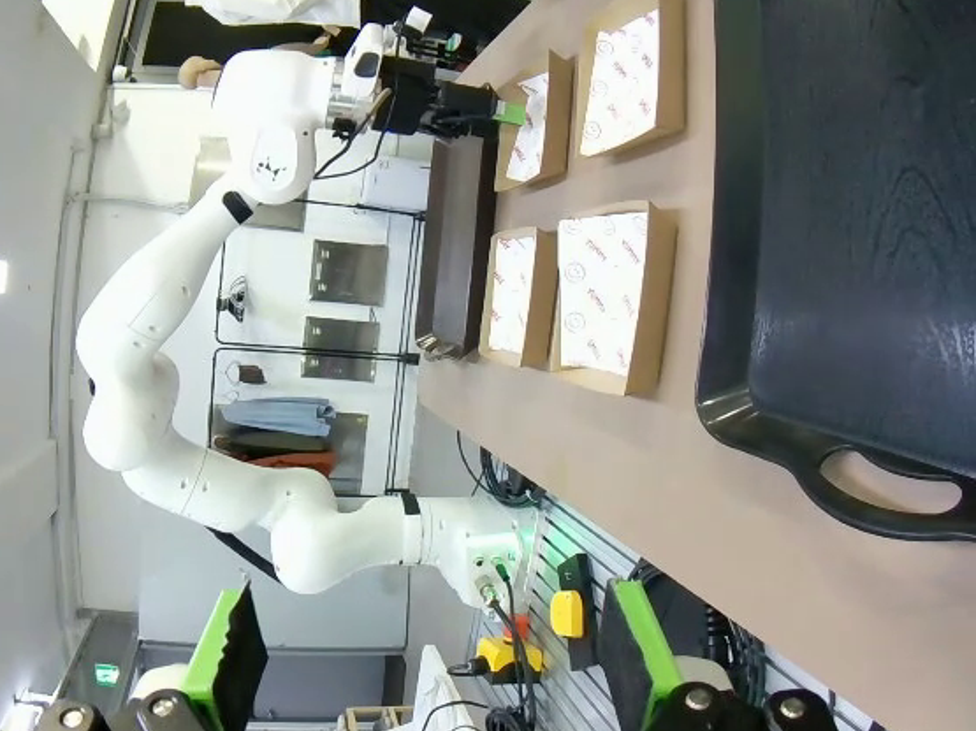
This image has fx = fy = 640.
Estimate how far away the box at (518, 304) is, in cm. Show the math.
Actual size ≈ 14.8 cm
Edges: (511, 366), (528, 228)
Size in the image = √((528 − 511)² + (366 − 228)²) = 139 px
Depth = focal length × actual size ÷ size in the image = 640 × 14.8 ÷ 139 = 68.1 cm
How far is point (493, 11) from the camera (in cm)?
225.5
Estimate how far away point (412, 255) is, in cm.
428.0
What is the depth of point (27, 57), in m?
2.46
